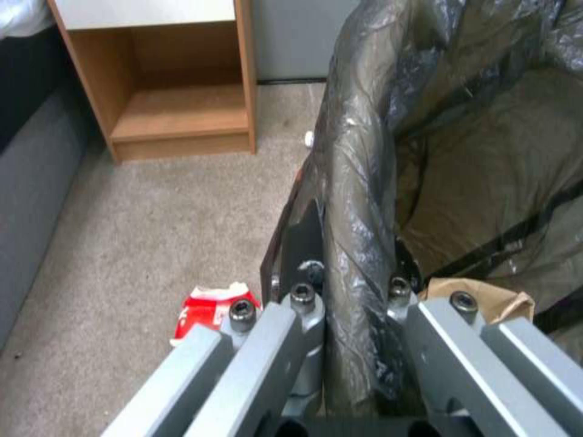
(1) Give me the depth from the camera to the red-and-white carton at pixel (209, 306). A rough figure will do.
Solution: 51 centimeters
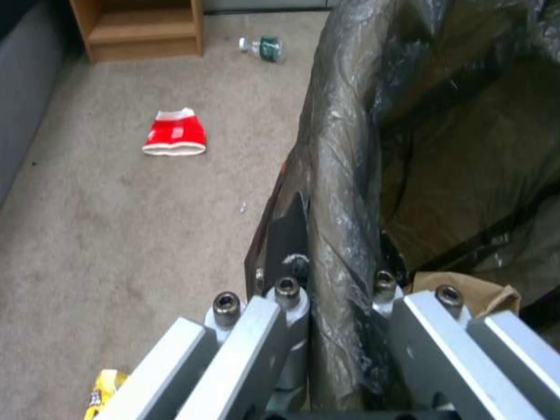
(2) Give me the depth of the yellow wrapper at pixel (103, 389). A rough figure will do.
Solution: 44 centimeters
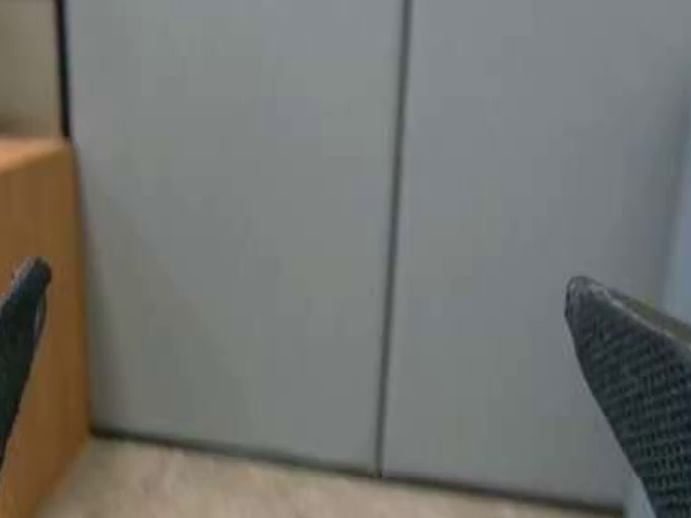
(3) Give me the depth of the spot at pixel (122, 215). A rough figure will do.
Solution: 100 centimeters
